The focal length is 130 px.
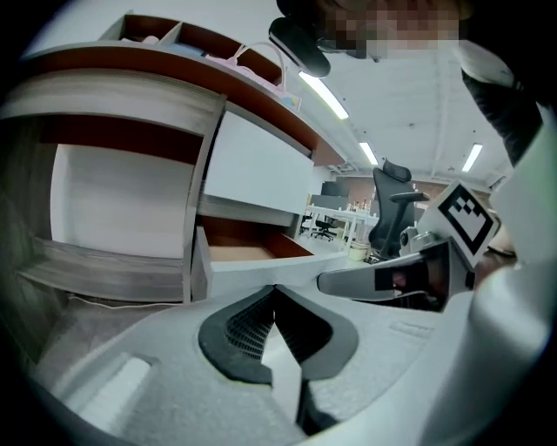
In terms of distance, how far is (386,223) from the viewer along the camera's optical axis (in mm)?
796

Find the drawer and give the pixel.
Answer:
[252, 253]

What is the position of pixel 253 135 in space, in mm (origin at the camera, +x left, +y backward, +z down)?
(35, -175, -129)

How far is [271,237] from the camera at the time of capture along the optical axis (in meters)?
0.31

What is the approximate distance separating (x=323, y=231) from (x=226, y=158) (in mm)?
3776

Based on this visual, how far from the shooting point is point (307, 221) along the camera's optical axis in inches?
138.79

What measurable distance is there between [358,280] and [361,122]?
11.742 ft

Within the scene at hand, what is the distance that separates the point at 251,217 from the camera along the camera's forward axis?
9.19 inches

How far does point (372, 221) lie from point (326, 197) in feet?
3.15

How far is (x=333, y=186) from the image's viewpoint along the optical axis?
244.8 centimetres

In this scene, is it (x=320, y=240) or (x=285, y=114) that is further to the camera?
(x=320, y=240)

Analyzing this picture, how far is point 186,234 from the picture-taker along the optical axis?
163 millimetres

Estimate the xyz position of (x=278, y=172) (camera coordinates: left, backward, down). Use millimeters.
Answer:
(-1, -216, -85)

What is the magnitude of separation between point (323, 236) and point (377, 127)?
3080 millimetres

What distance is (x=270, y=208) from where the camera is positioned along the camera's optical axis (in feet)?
0.81

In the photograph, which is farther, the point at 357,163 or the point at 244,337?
the point at 357,163

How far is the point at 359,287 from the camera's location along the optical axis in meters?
0.10

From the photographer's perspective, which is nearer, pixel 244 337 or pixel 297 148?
pixel 244 337
